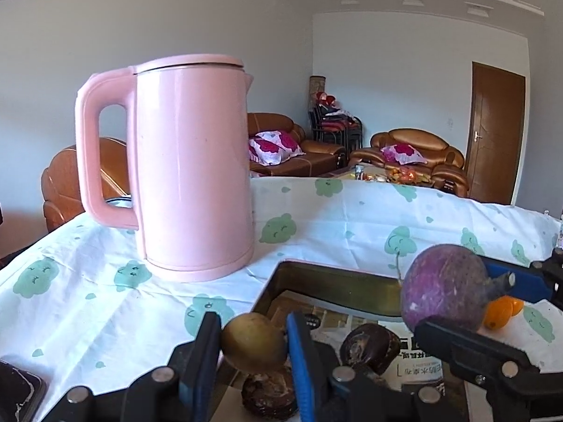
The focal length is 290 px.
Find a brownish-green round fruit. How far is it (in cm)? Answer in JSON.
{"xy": [252, 345], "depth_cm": 10.7}
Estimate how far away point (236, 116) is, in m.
0.27
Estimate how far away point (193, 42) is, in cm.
232.4
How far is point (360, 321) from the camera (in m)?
0.24
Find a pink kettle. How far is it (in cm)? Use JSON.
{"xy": [187, 127], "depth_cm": 24.2}
